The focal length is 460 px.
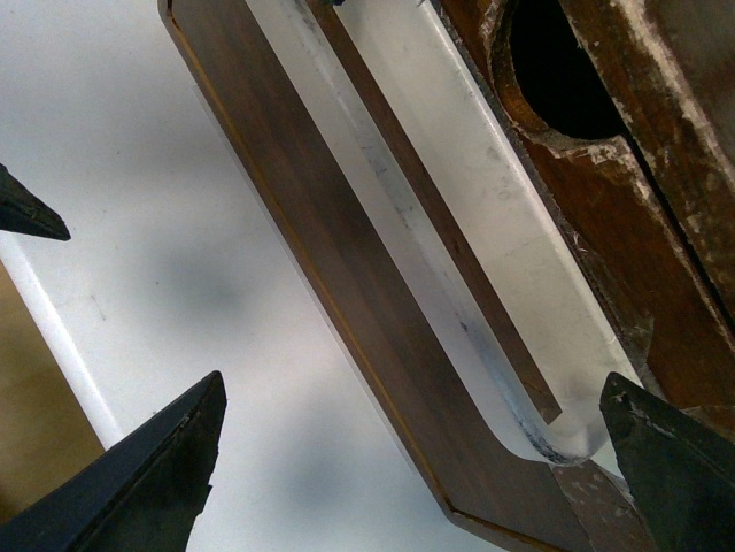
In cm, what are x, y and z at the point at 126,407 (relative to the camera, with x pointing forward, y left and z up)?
(22.1, 11.8, -6.2)

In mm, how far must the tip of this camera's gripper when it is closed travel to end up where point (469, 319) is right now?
22

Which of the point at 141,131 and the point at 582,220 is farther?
the point at 141,131

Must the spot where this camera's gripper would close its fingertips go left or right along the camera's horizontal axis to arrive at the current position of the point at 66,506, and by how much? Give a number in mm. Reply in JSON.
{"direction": "left", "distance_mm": 49}

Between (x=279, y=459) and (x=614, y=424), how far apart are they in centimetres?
19.0

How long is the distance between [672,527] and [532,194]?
7.6 centimetres

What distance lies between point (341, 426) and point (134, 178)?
0.179m

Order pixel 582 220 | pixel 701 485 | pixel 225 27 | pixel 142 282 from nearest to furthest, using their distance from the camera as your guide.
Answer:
pixel 701 485
pixel 582 220
pixel 225 27
pixel 142 282

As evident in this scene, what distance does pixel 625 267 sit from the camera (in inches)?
4.28

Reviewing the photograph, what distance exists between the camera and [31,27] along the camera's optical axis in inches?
9.63

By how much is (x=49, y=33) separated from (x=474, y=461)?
0.316 m

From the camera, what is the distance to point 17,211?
114 mm

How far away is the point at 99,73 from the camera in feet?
0.831

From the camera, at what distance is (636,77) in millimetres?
89

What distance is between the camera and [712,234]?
9.1cm

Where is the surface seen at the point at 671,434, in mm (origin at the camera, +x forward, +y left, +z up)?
(80, -54, -27)

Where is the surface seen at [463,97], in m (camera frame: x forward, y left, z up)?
(0.115, -0.024, 0.046)

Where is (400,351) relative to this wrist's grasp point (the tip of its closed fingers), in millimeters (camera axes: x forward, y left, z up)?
(123, -8, -12)

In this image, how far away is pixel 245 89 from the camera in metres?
0.230

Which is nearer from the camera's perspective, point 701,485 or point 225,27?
point 701,485

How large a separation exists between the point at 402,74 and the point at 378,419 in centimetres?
20.5

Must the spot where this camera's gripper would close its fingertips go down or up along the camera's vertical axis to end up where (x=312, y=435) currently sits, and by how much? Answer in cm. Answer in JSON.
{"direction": "down", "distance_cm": 6.3}

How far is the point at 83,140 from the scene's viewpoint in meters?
0.242

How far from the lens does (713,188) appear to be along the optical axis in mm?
88

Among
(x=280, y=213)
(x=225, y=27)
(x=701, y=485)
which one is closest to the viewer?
(x=701, y=485)

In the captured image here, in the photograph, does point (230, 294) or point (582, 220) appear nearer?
point (582, 220)

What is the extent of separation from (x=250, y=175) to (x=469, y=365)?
0.669 ft
